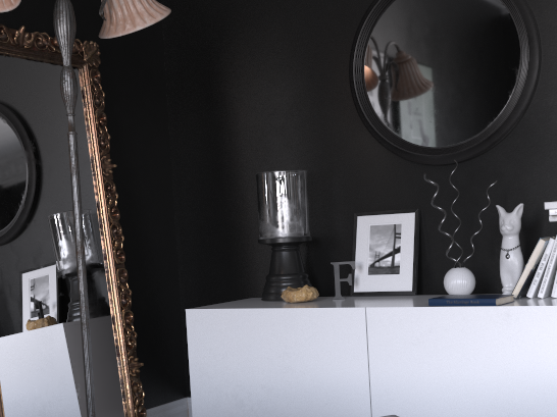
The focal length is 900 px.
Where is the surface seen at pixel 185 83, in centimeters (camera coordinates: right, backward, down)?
(-50, -498, -68)

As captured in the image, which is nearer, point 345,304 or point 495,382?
point 495,382

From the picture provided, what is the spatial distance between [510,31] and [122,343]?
7.52 ft

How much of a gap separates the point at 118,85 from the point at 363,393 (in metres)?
2.08

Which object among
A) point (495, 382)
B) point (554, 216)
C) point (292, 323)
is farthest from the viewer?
point (292, 323)

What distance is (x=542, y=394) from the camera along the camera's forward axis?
3.32 metres

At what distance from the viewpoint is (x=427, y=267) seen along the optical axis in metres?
4.25

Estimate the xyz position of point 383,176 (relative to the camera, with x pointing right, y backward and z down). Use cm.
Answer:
(50, -437, -15)

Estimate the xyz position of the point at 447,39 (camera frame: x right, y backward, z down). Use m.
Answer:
(0.77, -4.16, -0.77)

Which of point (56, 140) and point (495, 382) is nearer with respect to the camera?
point (495, 382)

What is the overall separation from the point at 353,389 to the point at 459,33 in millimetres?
1680

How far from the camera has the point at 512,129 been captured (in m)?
4.04

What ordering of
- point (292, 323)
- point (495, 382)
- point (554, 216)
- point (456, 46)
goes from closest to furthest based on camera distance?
point (495, 382) < point (554, 216) < point (292, 323) < point (456, 46)

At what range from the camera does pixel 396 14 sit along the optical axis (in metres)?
4.30

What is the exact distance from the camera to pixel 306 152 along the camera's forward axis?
15.0ft

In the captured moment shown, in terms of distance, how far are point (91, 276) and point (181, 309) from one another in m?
0.86

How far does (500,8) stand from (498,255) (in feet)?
3.59

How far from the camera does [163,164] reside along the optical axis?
4.97 meters

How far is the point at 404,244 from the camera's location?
425 centimetres

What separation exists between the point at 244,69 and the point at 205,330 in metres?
1.45

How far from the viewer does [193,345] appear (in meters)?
4.15

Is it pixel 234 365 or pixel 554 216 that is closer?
pixel 554 216

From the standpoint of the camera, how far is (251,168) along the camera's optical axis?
476cm
